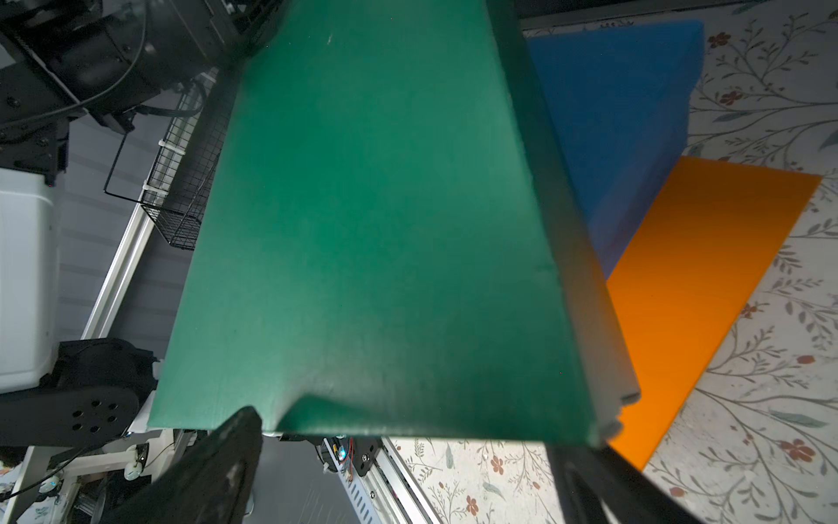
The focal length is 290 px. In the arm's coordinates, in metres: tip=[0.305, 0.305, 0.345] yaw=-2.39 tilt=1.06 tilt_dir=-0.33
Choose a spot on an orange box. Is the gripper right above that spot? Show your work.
Orange box: at (726, 210)
Spot straight below the gripper: (408, 425)
Gap right in the image: about 0.129 m
Gap up in the image: about 0.130 m
Image right, in the arm's axes = (cos(yaw), sin(yaw)) = (cos(-2.39), sin(-2.39)) = (-0.731, -0.683)
Image up, in the arm's axes = (-sin(yaw), cos(yaw)) = (0.683, -0.731)
Move = gap right * image right + gap up * image up = 0.129 * (-0.731, -0.683) + 0.130 * (0.683, -0.731) = (-0.006, -0.183) m
Target = tip + move = (0.305, 0.305) + (-0.006, -0.183) = (0.299, 0.122) m
Distance to move = sqrt((-0.006)^2 + (-0.183)^2) = 0.183 m
Lined up (within 0.02 m)? 0.183 >= 0.02, so no
